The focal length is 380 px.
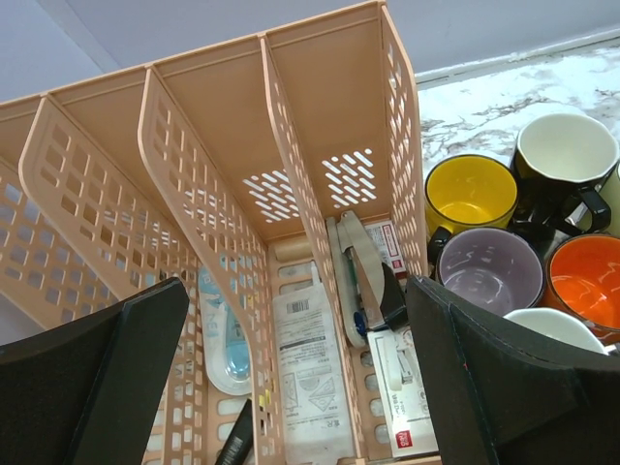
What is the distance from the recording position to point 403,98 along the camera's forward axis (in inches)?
9.44

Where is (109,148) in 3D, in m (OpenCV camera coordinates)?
(-0.168, -0.073, 0.311)

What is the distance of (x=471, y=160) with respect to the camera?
0.40m

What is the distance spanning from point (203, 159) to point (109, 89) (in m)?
0.08

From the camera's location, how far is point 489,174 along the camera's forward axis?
0.40m

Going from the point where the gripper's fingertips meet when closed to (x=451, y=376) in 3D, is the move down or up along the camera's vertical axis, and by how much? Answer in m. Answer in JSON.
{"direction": "down", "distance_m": 0.019}

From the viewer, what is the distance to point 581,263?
36.1cm

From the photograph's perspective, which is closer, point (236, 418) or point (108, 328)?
point (108, 328)

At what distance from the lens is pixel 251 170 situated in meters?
0.36

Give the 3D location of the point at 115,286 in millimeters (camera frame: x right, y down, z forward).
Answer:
(-153, 38, 292)

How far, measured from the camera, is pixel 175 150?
0.27 m

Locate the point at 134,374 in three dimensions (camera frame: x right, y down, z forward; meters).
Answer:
(-0.050, 0.038, 0.106)

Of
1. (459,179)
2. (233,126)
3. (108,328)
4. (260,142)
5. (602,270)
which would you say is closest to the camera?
(108,328)

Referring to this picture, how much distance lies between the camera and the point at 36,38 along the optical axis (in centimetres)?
40.2

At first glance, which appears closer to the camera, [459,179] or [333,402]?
[333,402]

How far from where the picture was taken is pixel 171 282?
13.6 centimetres

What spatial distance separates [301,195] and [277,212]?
0.16m

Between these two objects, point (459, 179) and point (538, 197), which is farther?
point (459, 179)

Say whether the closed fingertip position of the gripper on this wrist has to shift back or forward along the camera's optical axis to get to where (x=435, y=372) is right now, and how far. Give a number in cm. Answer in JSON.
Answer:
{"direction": "back", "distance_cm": 3.4}

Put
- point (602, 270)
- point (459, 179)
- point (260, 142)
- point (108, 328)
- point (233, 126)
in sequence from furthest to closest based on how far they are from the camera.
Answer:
point (459, 179), point (602, 270), point (260, 142), point (233, 126), point (108, 328)

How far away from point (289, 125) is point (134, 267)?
179mm

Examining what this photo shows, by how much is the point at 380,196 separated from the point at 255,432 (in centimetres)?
26.4

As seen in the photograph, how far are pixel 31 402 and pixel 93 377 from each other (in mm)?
19

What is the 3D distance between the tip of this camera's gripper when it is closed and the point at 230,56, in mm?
188

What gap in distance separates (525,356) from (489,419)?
0.02 m

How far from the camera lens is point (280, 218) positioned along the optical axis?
43.6 centimetres

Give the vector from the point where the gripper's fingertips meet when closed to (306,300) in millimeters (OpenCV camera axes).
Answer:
(-1, 52, 278)
